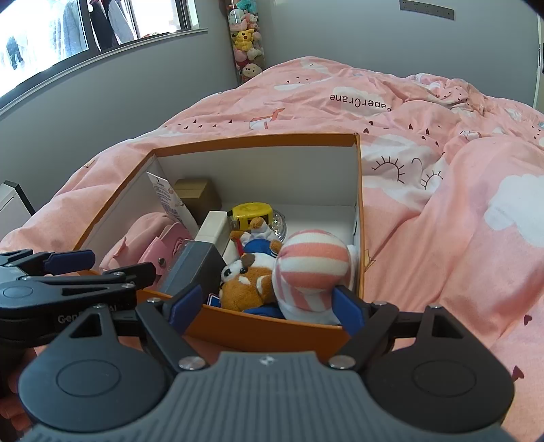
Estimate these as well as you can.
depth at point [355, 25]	141.8 cm.
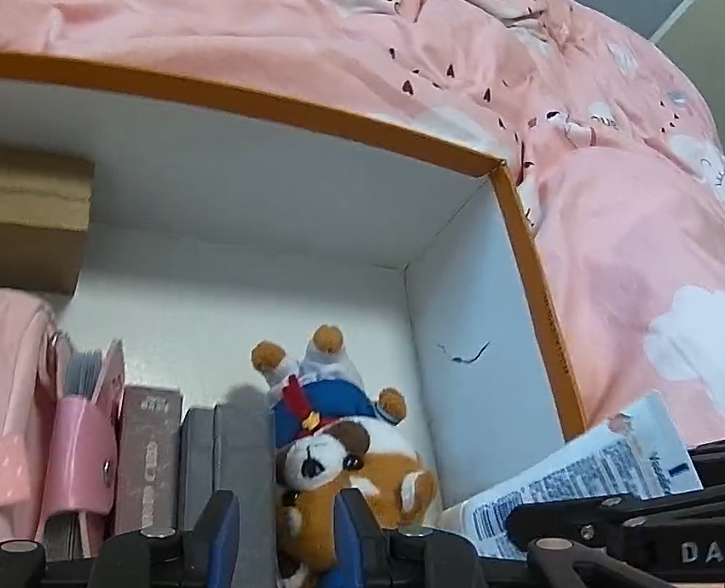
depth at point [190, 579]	9.3 cm.
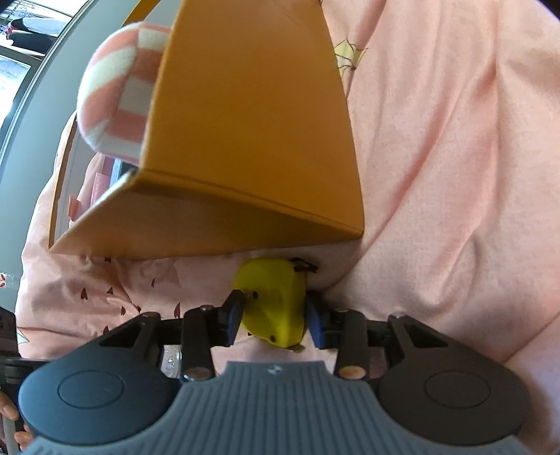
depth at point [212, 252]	17.9 cm.
